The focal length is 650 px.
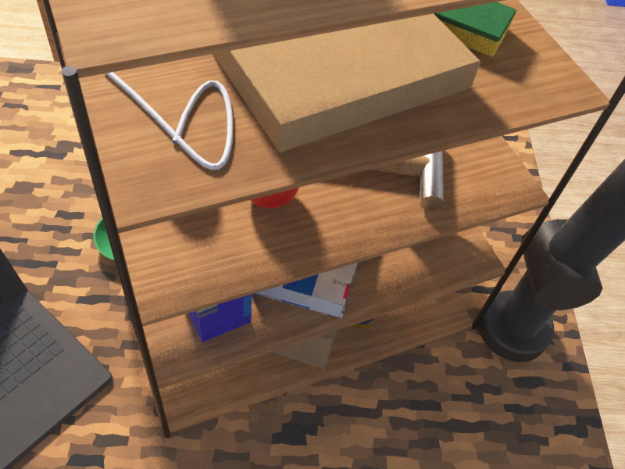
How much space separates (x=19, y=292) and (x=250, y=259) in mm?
480

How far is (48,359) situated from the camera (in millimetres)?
925

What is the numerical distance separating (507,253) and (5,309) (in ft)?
2.679

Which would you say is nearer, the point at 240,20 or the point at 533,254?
the point at 240,20

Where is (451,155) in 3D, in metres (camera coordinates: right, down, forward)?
(0.173, -0.098, 0.805)

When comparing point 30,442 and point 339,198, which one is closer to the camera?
point 339,198

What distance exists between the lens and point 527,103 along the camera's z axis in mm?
637

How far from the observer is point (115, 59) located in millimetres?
387

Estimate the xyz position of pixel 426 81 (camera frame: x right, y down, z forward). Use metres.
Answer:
(0.105, -0.140, 0.596)

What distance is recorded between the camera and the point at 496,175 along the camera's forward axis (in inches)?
31.19

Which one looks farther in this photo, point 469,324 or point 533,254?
point 469,324

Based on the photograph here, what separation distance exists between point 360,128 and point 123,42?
255 mm

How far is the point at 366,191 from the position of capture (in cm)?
75.8

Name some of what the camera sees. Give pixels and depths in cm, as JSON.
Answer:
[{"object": "box", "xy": [348, 76], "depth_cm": 58.3}, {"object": "sponge", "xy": [480, 25], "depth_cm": 66.2}]

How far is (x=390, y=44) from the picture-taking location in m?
0.615

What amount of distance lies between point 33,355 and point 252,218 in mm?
436

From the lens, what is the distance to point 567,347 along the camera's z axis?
1.029 metres

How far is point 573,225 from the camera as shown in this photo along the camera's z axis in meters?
0.808
